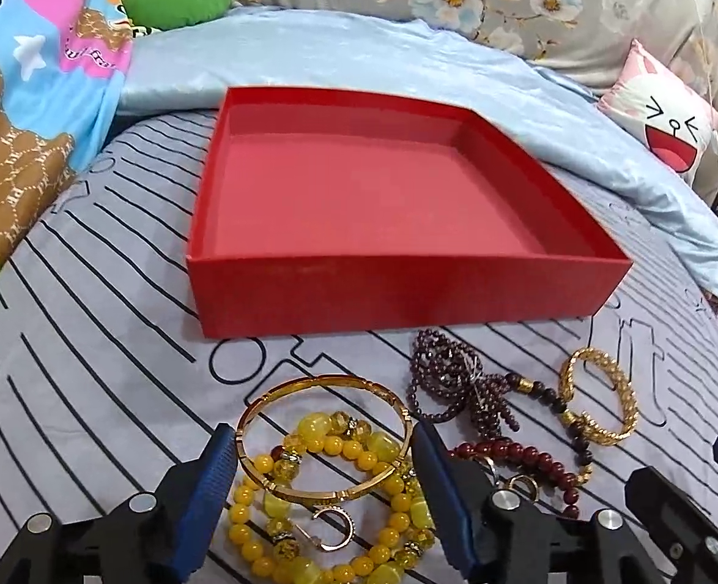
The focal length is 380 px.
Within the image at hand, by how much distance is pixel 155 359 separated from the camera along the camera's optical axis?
147mm

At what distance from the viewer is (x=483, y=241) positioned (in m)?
0.253

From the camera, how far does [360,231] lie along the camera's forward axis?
0.767 feet

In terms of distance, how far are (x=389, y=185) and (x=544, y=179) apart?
0.122 meters

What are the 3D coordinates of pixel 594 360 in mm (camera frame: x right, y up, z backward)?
(145, -37, -194)

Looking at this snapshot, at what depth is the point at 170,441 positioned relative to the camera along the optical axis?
4.89 inches

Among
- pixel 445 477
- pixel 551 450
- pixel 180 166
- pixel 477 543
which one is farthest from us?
pixel 180 166

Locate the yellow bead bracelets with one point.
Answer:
(321, 520)

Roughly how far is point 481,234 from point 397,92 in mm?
221

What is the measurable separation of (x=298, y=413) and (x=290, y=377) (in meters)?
0.017

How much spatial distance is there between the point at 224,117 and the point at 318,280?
0.645 ft

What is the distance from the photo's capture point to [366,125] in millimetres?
337

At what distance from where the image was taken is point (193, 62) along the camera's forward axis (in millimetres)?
365

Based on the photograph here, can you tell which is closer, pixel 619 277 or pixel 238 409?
pixel 238 409

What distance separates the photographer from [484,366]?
0.178 meters

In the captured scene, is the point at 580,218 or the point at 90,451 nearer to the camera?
the point at 90,451

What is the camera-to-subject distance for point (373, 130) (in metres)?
0.342

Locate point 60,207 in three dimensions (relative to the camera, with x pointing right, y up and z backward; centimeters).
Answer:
(-21.8, 7.1, -21.0)
